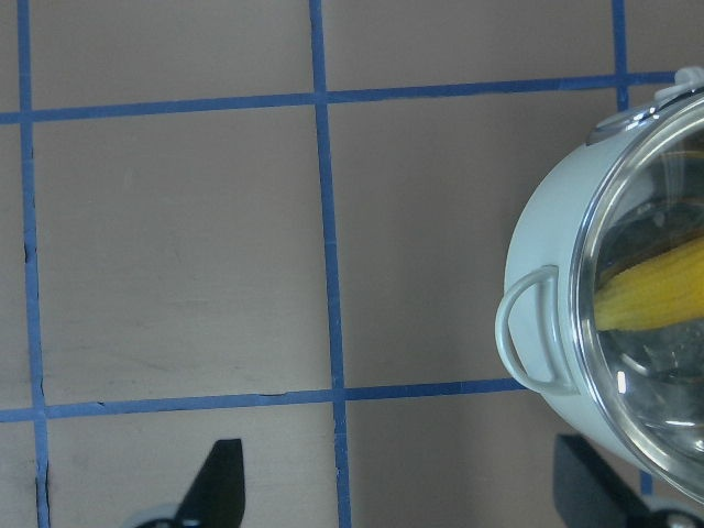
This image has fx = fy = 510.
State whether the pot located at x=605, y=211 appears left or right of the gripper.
right
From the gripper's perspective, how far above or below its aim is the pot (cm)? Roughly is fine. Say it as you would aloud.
seven centimetres up
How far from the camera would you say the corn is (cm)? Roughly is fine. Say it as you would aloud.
thirty-two centimetres
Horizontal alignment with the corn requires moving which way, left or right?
right
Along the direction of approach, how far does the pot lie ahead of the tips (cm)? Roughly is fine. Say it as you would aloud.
twelve centimetres
